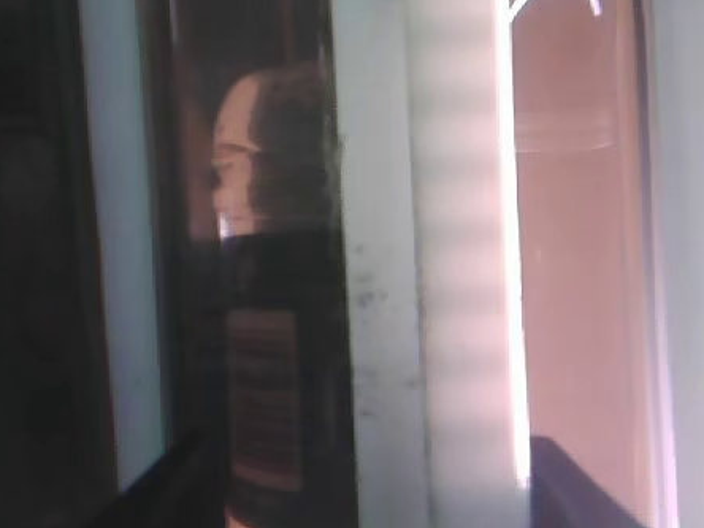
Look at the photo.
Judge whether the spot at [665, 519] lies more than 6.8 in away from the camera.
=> No.
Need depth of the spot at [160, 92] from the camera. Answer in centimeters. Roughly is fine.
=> Approximately 13 cm.
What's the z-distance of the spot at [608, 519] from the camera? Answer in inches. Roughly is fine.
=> Approximately 4 in.
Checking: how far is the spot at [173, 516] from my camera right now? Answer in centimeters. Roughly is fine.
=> Approximately 9 cm.
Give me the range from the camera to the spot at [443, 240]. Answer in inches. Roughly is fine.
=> Approximately 3 in.
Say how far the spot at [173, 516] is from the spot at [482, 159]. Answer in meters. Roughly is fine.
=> Approximately 0.06 m.
